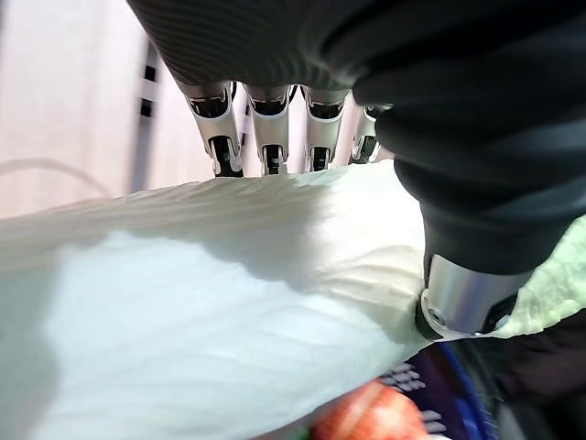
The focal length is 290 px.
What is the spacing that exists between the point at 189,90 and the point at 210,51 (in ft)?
0.118

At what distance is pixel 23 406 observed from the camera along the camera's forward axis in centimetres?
7.8

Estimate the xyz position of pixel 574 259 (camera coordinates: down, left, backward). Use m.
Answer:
(0.011, -0.133, -0.137)

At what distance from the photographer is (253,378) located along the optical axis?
91mm

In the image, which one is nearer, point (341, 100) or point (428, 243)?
point (428, 243)

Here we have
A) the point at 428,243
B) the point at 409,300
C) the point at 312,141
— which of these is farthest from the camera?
the point at 312,141

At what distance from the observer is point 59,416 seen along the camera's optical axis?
7.8 centimetres

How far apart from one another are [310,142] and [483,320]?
0.355ft

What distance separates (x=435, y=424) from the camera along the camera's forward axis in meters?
0.408

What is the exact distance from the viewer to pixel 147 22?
6.6 cm

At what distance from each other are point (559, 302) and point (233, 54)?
6.70 inches

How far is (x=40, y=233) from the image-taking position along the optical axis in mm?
101

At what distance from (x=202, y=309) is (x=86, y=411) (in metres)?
0.040

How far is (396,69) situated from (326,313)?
3.02 inches

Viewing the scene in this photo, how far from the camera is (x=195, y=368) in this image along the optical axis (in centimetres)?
8.9

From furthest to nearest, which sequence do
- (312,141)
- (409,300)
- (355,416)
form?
(355,416)
(312,141)
(409,300)

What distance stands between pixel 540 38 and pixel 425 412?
19.59 inches

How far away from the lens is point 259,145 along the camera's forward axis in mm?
151

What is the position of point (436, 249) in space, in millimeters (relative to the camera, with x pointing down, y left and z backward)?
(3, -36, -74)

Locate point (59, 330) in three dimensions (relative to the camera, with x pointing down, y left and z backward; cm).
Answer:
(2.8, 7.3, -8.7)

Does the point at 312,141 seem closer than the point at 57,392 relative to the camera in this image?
No

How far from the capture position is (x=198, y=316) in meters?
0.095

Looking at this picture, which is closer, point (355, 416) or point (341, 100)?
point (341, 100)
